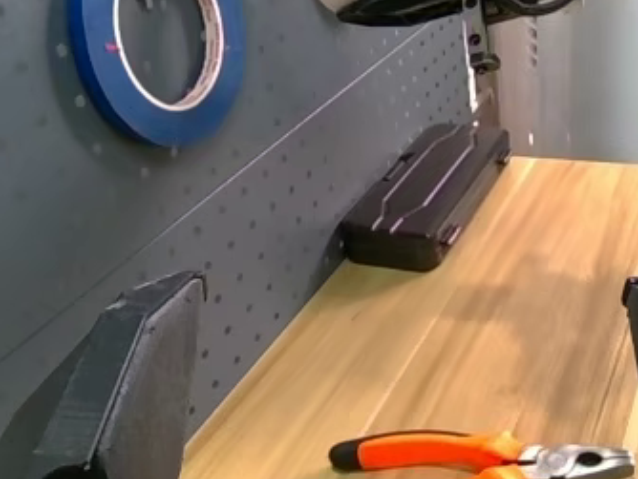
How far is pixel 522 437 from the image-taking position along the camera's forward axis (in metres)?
0.40

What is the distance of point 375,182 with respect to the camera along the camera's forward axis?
63.2 centimetres

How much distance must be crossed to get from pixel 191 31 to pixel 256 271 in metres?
0.16

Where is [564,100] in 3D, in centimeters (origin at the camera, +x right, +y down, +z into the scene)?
(33.6, -19.2, 101.9)

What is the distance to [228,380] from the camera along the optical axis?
1.567 ft

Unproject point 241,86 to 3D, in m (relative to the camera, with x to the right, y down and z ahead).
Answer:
(-0.047, -0.093, 0.466)

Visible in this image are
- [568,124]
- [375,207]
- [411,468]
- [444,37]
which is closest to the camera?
[411,468]

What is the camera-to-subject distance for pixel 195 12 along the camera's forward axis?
0.42 metres

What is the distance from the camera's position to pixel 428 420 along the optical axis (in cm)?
42.5

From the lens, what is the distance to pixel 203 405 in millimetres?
458

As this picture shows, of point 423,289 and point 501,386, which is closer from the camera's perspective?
point 501,386

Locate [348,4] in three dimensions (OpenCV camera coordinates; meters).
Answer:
(0.017, -0.133, 0.429)

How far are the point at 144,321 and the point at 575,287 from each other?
456 millimetres

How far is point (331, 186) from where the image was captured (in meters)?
0.57

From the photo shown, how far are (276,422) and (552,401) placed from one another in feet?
0.53

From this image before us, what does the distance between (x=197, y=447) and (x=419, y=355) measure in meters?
0.15

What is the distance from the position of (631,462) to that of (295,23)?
340 mm

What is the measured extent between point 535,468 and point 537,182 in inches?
13.62

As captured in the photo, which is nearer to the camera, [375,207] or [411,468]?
[411,468]

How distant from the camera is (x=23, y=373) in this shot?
0.35 m

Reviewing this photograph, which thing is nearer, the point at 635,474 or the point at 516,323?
the point at 635,474

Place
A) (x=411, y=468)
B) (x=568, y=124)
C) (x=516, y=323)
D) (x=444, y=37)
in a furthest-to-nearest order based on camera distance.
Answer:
(x=568, y=124)
(x=444, y=37)
(x=516, y=323)
(x=411, y=468)

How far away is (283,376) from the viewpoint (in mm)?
485
